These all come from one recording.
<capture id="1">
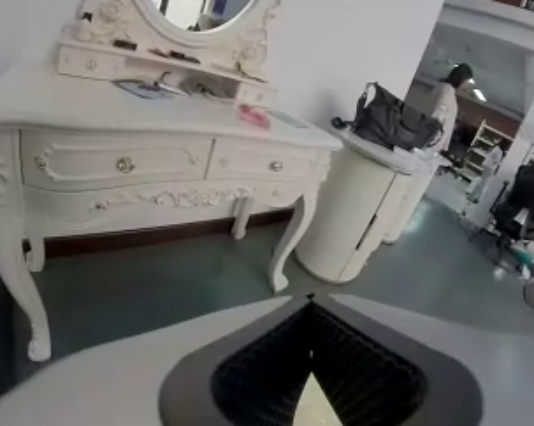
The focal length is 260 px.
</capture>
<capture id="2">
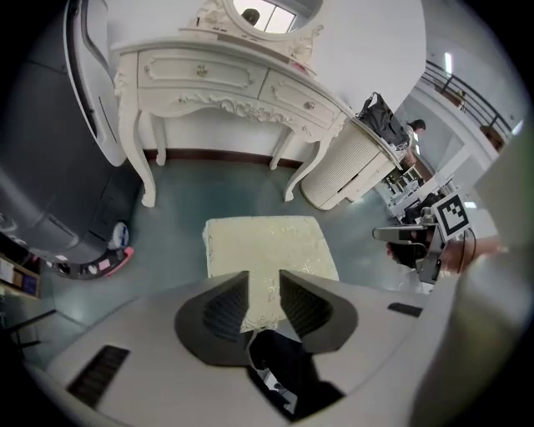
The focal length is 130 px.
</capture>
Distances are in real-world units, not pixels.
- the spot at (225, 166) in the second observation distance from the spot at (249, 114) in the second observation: 65 centimetres.
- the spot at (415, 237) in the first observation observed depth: 211 centimetres.
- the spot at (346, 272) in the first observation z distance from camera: 135 centimetres.
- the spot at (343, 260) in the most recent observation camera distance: 94 centimetres.
